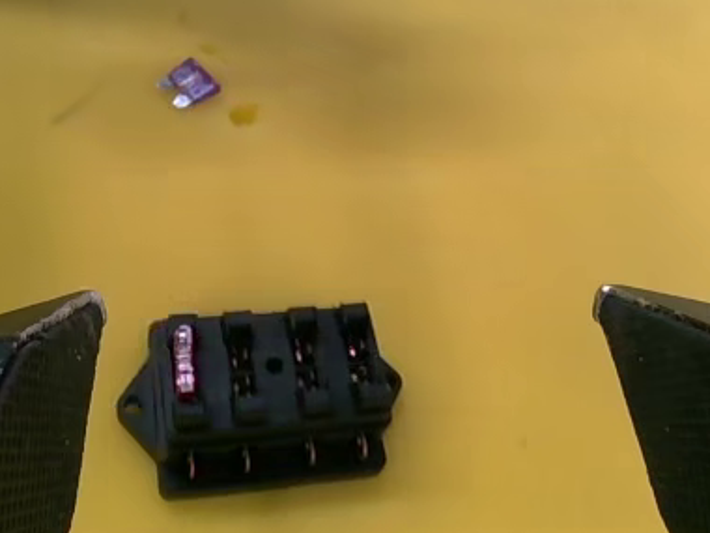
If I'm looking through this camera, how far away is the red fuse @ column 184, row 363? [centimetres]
18.6 centimetres

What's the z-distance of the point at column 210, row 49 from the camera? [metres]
0.294 metres

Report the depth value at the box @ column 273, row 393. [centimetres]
19.9 centimetres

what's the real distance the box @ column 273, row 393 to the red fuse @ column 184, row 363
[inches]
1.1 inches

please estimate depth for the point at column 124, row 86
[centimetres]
27.2 centimetres

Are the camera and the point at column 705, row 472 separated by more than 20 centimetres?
no

